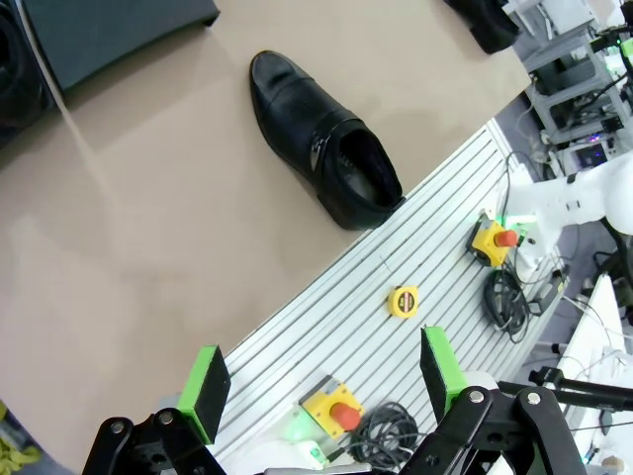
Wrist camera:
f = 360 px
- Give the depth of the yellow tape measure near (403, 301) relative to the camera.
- Roughly 0.661 m
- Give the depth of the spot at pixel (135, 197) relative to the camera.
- Roughly 0.380 m
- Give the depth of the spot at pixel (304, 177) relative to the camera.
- Roughly 0.467 m
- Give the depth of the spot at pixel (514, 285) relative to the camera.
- Roughly 0.782 m
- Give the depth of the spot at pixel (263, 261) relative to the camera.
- Roughly 0.438 m
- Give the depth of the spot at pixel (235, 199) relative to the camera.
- Roughly 0.429 m
